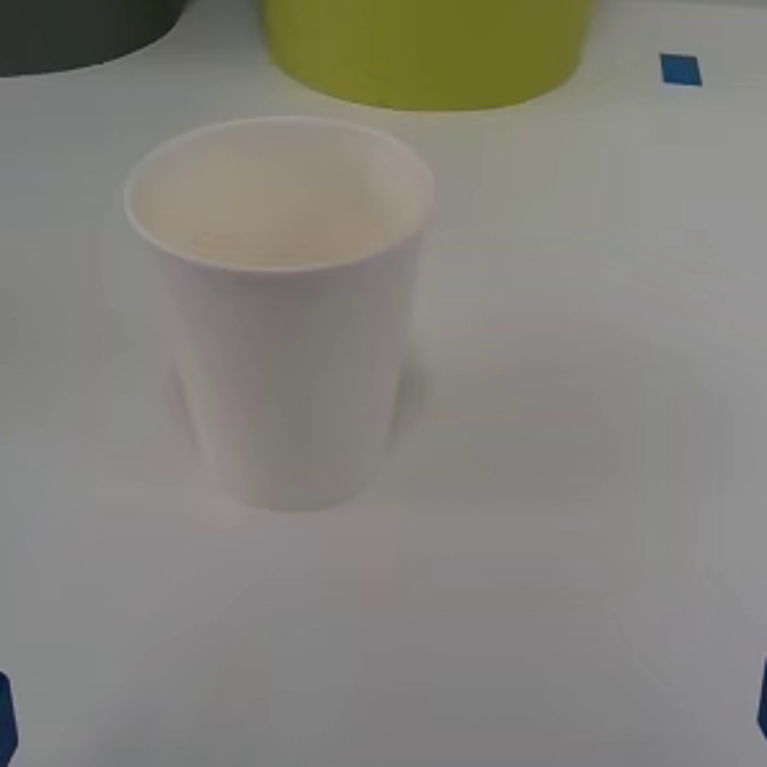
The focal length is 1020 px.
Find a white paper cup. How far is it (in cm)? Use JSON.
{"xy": [290, 282], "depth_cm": 20.7}
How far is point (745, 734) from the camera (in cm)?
22.0
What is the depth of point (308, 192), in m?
0.260
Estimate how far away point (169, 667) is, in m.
0.229
